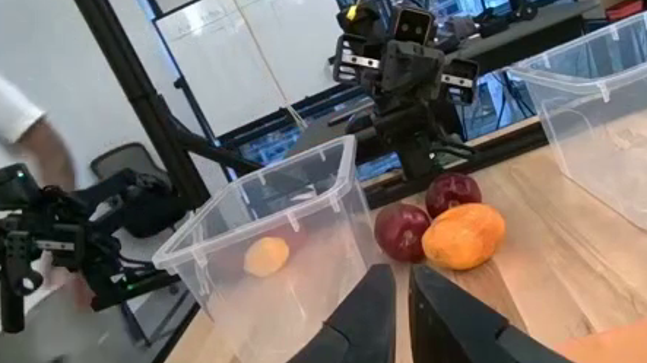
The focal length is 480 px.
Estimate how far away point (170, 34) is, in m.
3.279
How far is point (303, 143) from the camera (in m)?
1.316
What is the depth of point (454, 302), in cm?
8.4
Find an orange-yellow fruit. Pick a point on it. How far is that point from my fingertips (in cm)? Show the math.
Where the fingertips would meet: pixel (410, 284), depth ~ 10.9 cm
Orange-yellow fruit: pixel (463, 236), depth ~ 46.6 cm
Forward = object depth - fingertip depth = 46.6 - 10.9 = 35.7 cm
Right of the fingertips ~ 8.7 cm
Down from the fingertips ~ 1.4 cm
Straight-line distance = sqrt(forward**2 + right**2 + down**2) = sqrt(35.7**2 + 8.7**2 + 1.4**2) = 36.8 cm
